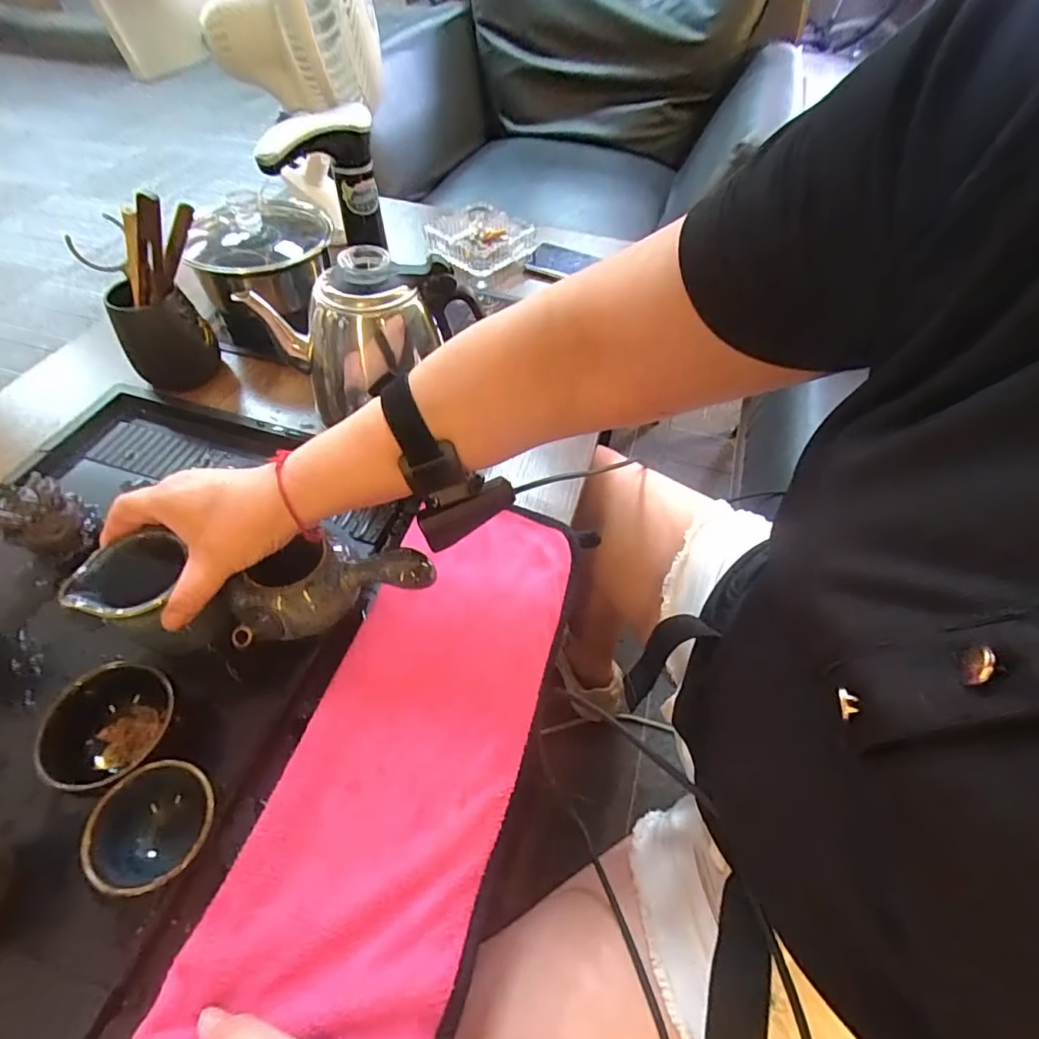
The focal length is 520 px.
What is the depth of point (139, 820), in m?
0.272
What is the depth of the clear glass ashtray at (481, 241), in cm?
72.1
